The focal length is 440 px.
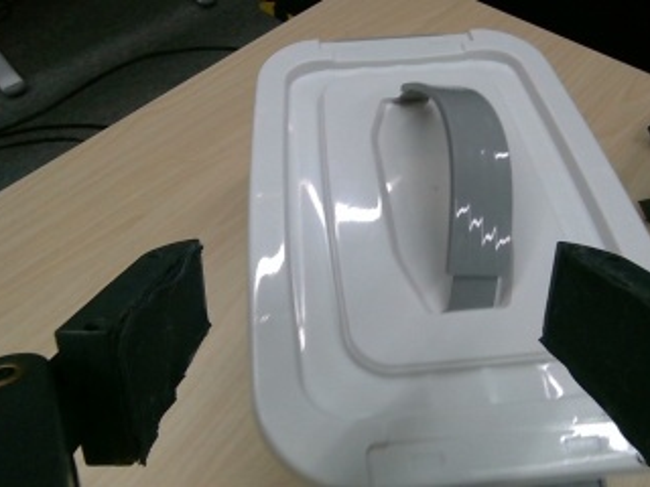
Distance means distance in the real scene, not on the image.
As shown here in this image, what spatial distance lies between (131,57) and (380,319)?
1.682m

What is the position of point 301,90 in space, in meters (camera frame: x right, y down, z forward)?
(-0.013, -0.088, 0.254)

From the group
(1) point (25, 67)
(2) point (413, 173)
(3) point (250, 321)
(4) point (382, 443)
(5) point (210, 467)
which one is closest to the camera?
(4) point (382, 443)

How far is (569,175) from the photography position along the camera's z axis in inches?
8.61

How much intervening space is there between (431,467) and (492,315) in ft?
0.217

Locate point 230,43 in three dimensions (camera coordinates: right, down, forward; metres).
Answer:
(-0.336, -0.715, 1.580)

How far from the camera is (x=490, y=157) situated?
0.598 feet

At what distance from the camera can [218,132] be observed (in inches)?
16.45

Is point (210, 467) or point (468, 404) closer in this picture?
point (468, 404)

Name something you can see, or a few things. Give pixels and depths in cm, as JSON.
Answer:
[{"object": "lid", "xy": [313, 222], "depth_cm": 20.5}]

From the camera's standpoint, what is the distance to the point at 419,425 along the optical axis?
0.509 feet

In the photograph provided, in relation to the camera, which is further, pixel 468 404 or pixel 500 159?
pixel 500 159

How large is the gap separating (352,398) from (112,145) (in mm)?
361

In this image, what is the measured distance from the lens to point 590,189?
20.5cm

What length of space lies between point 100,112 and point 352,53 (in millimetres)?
1376

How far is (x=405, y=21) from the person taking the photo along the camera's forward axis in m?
0.506

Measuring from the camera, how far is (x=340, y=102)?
25.0 cm

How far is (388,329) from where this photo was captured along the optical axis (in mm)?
180
